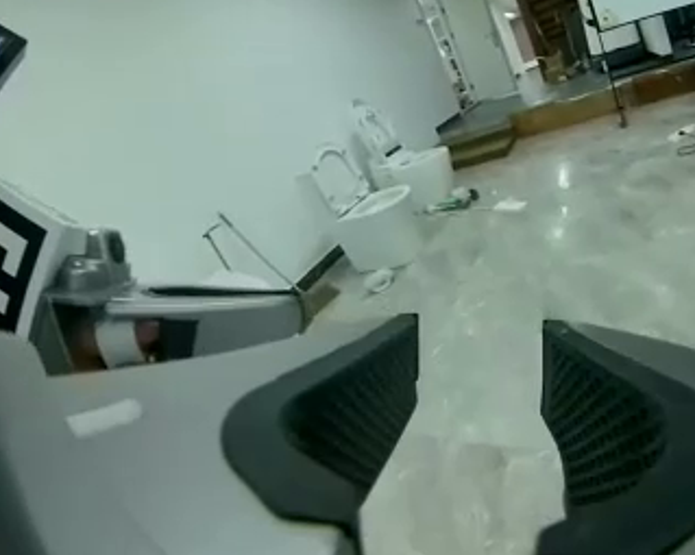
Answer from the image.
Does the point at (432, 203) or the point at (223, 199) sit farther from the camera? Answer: The point at (432, 203).
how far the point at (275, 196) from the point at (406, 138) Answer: 5.4 ft.
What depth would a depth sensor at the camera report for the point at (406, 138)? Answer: 10.4 ft.
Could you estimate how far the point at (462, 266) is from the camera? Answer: 5.2 ft.
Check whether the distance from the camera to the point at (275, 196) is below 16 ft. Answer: Yes.
